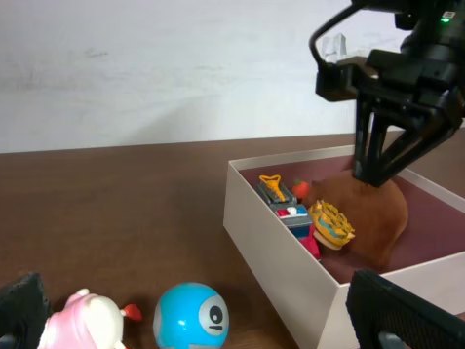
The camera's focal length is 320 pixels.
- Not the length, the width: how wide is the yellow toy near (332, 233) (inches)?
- 1.9 inches.
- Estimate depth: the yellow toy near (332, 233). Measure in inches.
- 12.4 inches.
